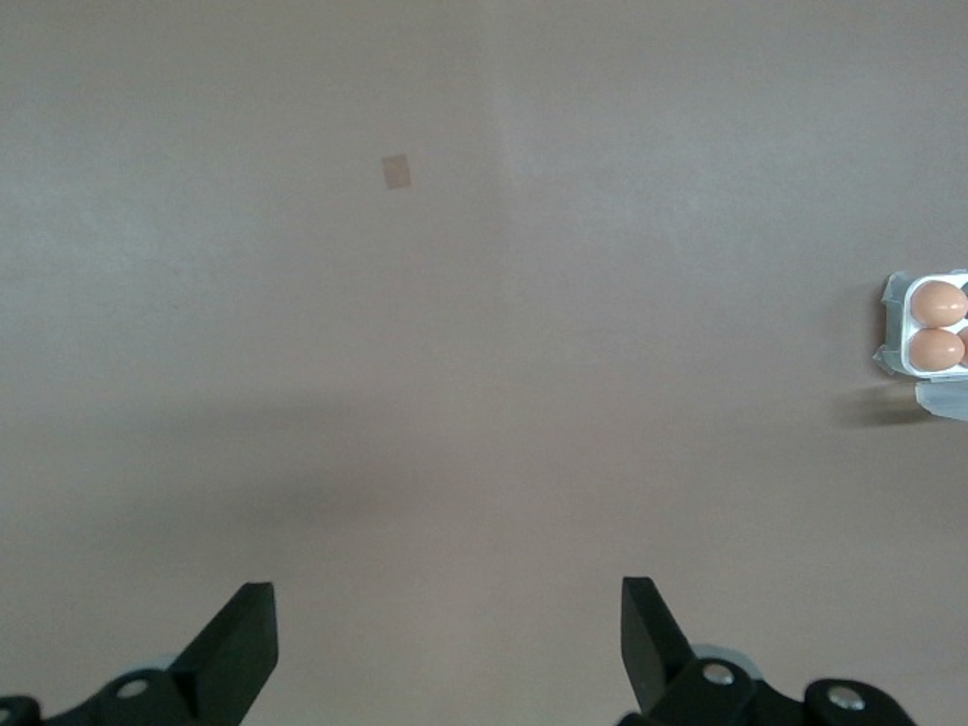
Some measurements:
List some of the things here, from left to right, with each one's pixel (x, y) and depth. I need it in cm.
brown egg: [932, 350]; 55.1 cm
brown egg: [935, 303]; 54.3 cm
clear plastic egg carton: [944, 392]; 56.3 cm

